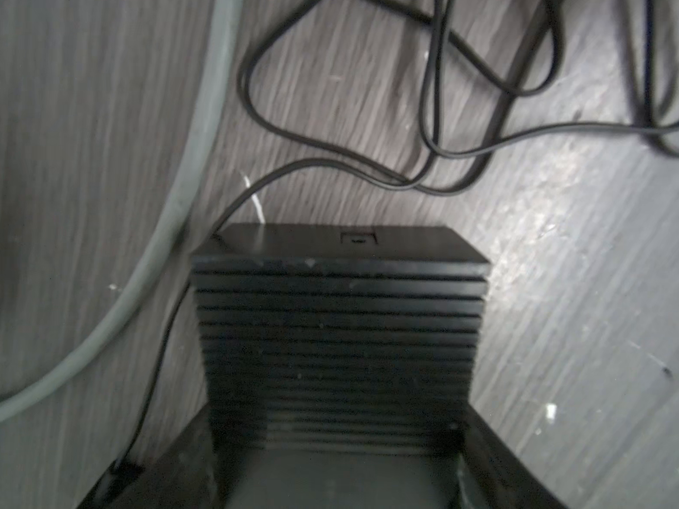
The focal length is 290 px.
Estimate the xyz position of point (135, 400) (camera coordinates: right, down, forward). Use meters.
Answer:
(-0.076, 0.051, 0.108)

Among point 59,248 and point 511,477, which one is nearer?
point 511,477

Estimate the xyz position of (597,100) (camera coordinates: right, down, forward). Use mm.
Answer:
(68, -38, 77)

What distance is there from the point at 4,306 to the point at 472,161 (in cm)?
16.0

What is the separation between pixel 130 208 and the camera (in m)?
0.088

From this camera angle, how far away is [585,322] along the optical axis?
0.309 ft

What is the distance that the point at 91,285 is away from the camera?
0.314 ft

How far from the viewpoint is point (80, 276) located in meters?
0.095

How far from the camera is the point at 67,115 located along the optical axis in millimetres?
81

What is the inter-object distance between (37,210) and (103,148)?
0.031 m

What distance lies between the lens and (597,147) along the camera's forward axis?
0.262 feet

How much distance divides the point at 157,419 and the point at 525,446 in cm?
13.5

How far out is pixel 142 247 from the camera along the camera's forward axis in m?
0.091

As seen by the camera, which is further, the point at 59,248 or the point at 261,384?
the point at 59,248

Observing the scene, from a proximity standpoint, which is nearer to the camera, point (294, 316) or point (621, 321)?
point (294, 316)

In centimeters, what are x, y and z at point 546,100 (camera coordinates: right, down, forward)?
(5.5, -3.8, 7.7)

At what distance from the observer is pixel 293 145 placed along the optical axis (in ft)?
0.269

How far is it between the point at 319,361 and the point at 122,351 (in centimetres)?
8.0

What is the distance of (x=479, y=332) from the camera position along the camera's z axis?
0.067 meters

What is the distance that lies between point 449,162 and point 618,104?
45mm
